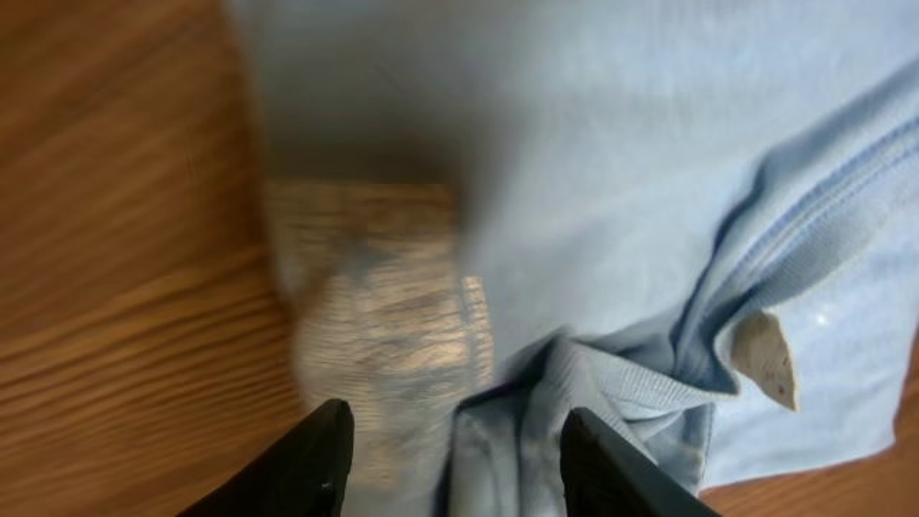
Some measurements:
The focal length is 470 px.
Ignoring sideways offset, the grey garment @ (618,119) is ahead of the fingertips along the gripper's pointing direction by 0.045 m.
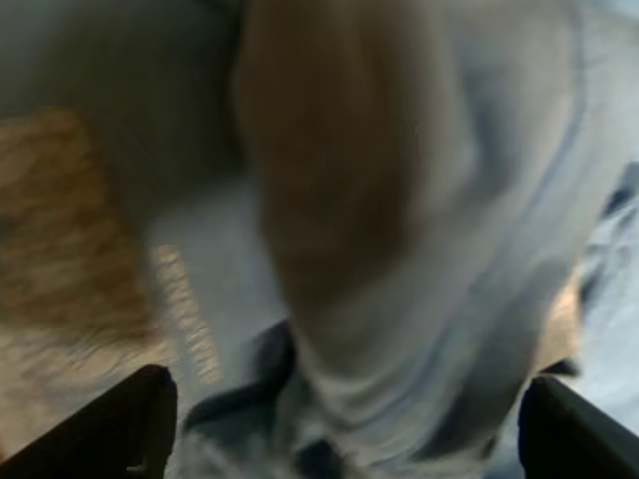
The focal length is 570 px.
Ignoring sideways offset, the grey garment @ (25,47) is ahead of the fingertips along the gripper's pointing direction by 0.026 m.
